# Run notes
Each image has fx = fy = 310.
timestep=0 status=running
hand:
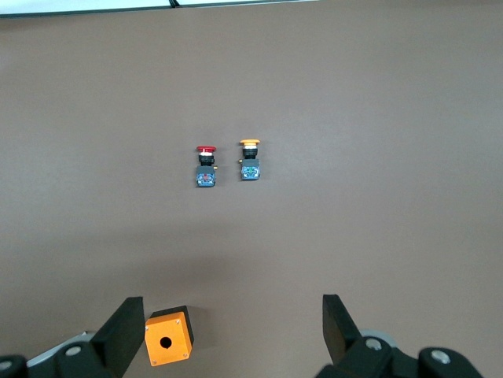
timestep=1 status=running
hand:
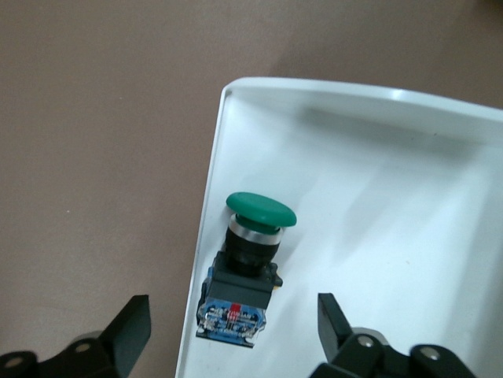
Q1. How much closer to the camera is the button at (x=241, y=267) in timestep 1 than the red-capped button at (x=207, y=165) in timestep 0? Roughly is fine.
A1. 17 inches

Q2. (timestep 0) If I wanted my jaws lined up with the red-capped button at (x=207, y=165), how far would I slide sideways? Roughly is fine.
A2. left by 3 inches

